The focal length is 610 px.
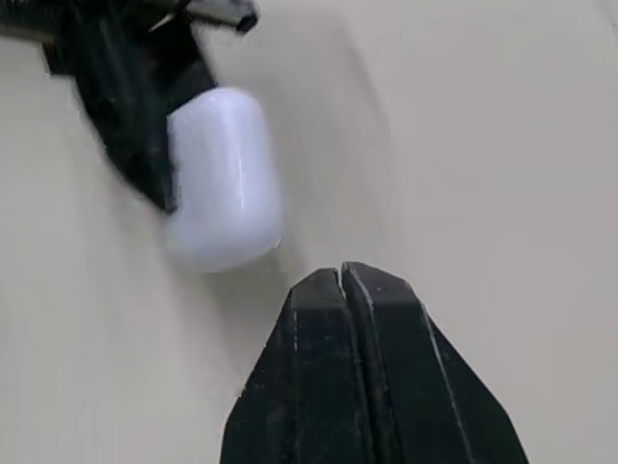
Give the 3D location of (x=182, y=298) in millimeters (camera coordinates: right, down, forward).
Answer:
(-55, 29, 260)

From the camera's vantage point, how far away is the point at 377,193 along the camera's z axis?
296mm

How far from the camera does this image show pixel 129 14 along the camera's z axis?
21.2 centimetres

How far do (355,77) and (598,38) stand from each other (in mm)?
156

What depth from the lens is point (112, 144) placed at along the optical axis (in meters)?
0.199

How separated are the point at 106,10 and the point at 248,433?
182 millimetres

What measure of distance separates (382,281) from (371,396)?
2.2 cm

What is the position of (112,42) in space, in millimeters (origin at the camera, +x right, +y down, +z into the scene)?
(-66, -63, 200)

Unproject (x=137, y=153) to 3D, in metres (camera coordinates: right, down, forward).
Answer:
(-0.056, -0.026, 0.197)

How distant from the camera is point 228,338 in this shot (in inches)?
10.03

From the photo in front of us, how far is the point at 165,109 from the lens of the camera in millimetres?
204

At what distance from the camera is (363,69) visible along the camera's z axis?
331 millimetres

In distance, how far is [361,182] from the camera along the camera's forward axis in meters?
0.298

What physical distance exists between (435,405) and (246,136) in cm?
14.5

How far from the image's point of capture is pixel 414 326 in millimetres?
73

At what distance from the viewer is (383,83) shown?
328 mm
